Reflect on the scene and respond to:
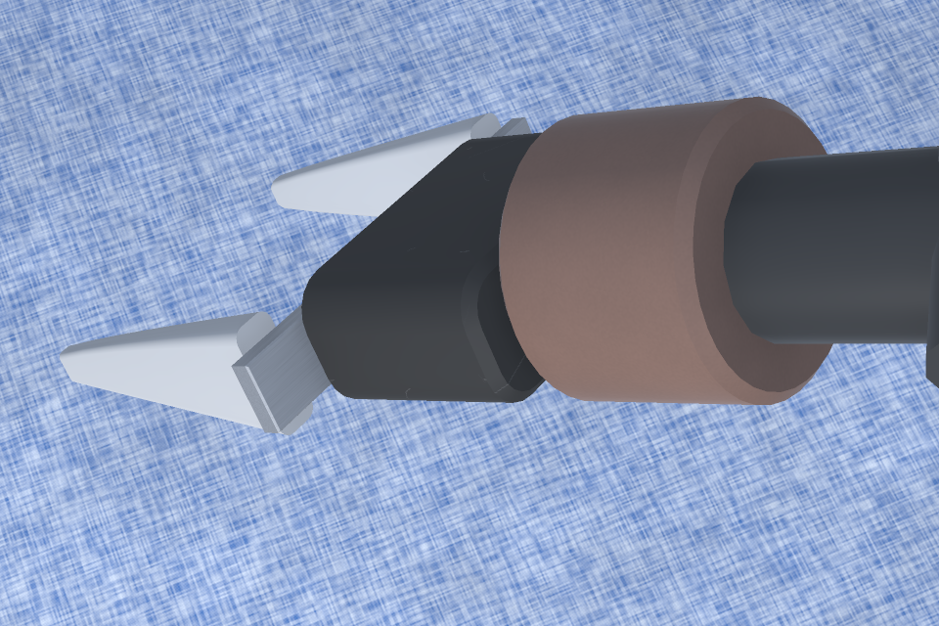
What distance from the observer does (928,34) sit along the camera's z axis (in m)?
0.975

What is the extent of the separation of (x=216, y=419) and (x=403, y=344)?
16.92 inches

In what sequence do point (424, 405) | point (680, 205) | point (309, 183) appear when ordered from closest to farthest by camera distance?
point (680, 205)
point (309, 183)
point (424, 405)

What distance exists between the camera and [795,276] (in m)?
0.424

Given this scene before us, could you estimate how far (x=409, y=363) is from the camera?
47.7cm

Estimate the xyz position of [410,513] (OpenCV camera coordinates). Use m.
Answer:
(-0.026, 0.087, 0.875)

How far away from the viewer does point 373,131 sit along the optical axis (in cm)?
95.0

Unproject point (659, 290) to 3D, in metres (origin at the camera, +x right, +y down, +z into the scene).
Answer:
(0.041, -0.005, 0.431)

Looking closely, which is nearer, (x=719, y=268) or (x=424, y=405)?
(x=719, y=268)

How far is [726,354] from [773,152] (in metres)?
0.049

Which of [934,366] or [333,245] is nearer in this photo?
[934,366]

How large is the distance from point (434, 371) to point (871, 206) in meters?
0.116

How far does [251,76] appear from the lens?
0.961 metres

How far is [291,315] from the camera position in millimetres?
501

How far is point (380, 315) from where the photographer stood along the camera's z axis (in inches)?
18.72

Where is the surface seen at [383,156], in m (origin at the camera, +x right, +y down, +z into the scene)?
(-0.025, -0.045, 0.579)

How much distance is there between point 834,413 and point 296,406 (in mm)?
451

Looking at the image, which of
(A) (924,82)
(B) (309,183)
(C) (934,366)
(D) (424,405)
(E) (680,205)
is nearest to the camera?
(C) (934,366)

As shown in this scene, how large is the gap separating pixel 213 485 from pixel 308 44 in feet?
0.744

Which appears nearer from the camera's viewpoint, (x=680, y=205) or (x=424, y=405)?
(x=680, y=205)

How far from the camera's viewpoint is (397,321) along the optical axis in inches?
18.58

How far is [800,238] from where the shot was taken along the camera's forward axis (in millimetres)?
422

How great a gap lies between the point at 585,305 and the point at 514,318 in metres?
0.022
